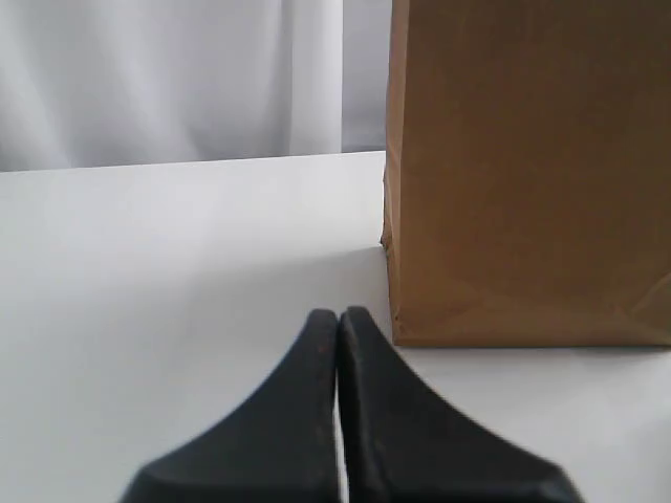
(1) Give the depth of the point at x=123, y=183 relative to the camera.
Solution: 60 cm.
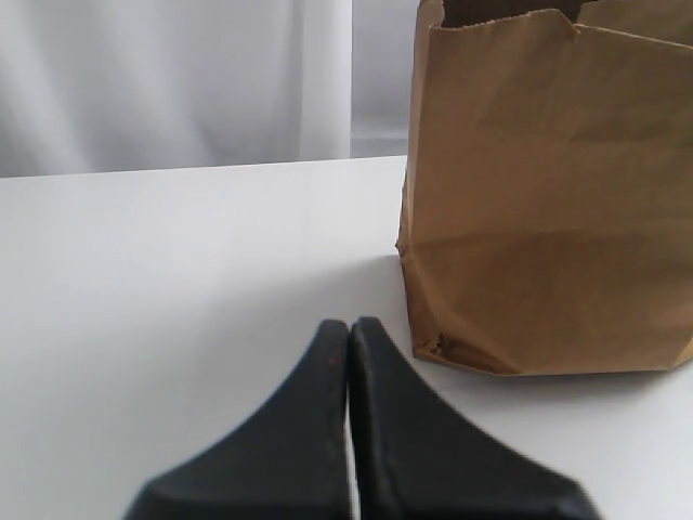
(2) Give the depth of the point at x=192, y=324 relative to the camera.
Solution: 41 cm.
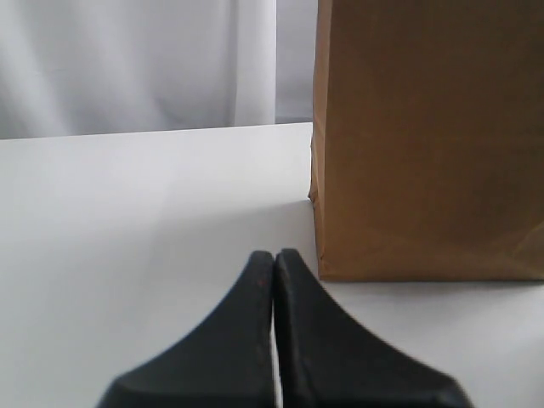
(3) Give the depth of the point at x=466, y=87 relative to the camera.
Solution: 27 cm.
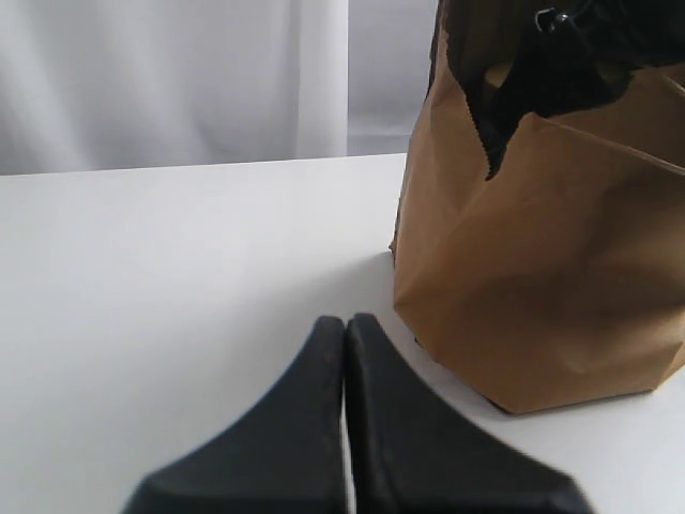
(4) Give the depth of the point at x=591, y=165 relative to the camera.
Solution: 25 cm.
